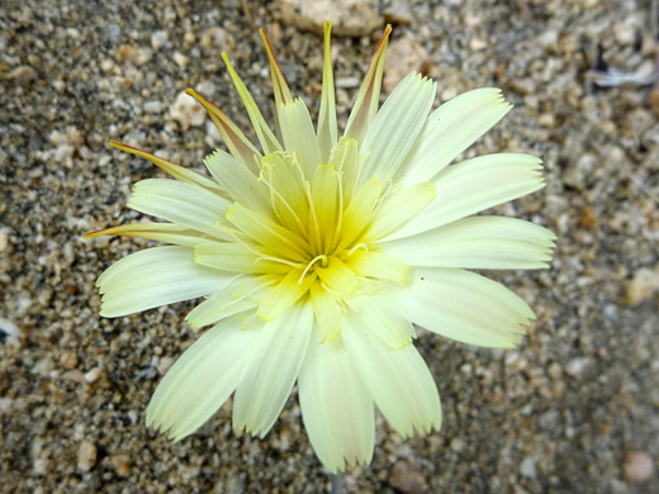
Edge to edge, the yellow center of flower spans 20 millimeters.
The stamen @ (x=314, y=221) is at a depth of 73 millimeters.
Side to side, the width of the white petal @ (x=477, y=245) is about 4 millimeters.
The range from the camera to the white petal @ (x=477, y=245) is 67 millimeters.
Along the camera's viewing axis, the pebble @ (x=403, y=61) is 93 millimeters out.
